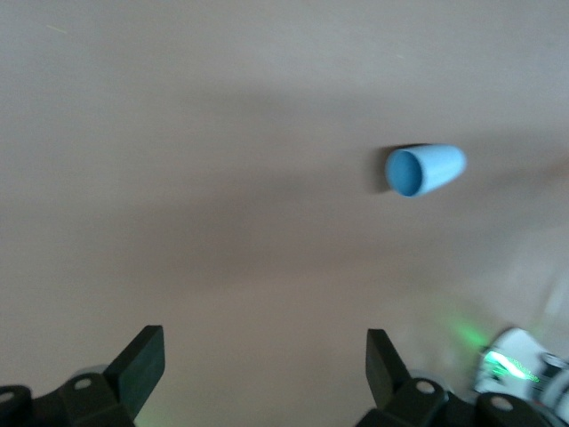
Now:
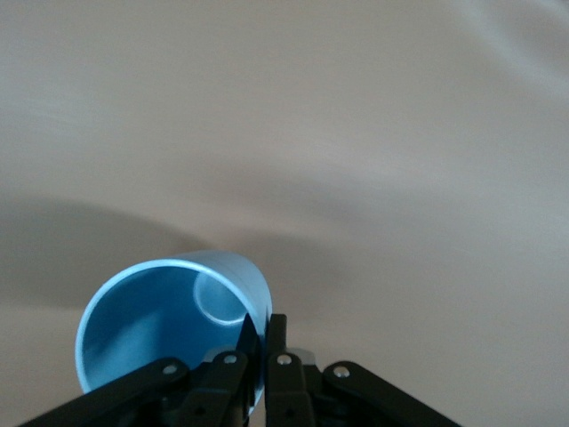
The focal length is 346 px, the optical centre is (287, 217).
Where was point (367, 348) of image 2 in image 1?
[352, 133]
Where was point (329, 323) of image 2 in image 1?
[325, 118]
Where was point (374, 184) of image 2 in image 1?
[341, 15]
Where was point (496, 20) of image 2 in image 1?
out of view
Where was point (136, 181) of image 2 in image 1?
[192, 31]
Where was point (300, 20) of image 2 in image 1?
out of view
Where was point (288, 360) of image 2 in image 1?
on the gripper
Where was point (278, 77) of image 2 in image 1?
out of view
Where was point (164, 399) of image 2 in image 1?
on the gripper
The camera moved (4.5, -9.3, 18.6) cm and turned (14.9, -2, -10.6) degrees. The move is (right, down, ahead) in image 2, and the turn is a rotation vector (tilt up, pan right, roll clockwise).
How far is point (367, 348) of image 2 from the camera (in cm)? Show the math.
In image 1: (352, 133)
Lens distortion: small
Without the rotation = (352, 133) rotated by (-14.9, 2, 10.6) degrees = (369, 238)
Disparity in y = 238 - 348 = -110 px
Pixels from centre = 238 - 217 = 21 px
Depth = (focal length * move down - pixels from centre * move ahead) / disparity = (346 * (-9.3) - 21 * 18.6) / (-110) = (-3217.8 - 390.6) / (-110) = -3608.4 / (-110) = 32.8 cm
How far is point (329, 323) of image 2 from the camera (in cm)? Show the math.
In image 1: (325, 118)
Lens distortion: small
Without the rotation = (325, 118) rotated by (-14.9, 2, 10.6) degrees = (345, 219)
Disparity in y = 219 - 323 = -104 px
Pixels from centre = 219 - 217 = 2 px
Depth = (focal length * move down - pixels from centre * move ahead) / disparity = (346 * (-9.3) - 2 * 18.6) / (-104) = (-3217.8 - 37.2) / (-104) = -3255 / (-104) = 31.3 cm
